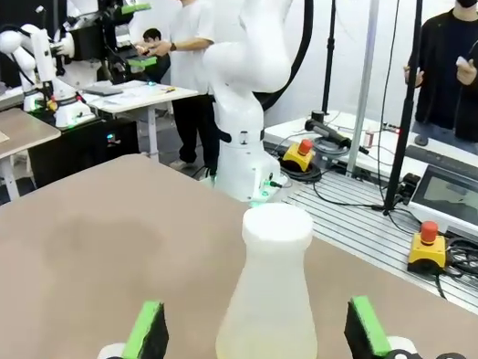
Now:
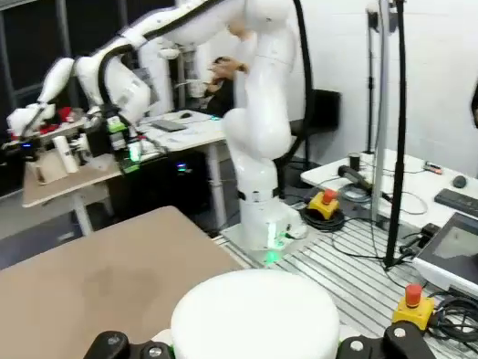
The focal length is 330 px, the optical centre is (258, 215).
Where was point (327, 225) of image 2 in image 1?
[304, 176]
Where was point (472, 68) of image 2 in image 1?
hidden
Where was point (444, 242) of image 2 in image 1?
[429, 189]
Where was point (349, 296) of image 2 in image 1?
[350, 241]
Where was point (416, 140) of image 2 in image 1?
[354, 111]
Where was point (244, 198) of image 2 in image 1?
[228, 140]
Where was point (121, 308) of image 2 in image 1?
[110, 265]
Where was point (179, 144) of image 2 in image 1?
[117, 106]
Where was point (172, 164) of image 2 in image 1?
[102, 136]
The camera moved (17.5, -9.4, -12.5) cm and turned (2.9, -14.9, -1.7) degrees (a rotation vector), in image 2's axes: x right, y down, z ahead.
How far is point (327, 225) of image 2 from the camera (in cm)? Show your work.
In image 1: (304, 176)
Lens distortion: small
With the camera's turn undone = (304, 176) rotated by (-2.9, 14.9, 1.7) degrees = (398, 193)
Parallax in x = 398 - 327 = 71 px
Pixels from centre = 398 - 258 = 140 px
Depth = (focal length * move right - pixels from centre * move ahead) / parallax = (330 * 17.5 - 140 * (-12.5)) / 71 = (5775 - (-1750)) / 71 = 7525 / 71 = 106.0 cm
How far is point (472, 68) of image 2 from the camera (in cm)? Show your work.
In image 1: hidden, so can't triangulate
Depth by eye ~ 185.3 cm
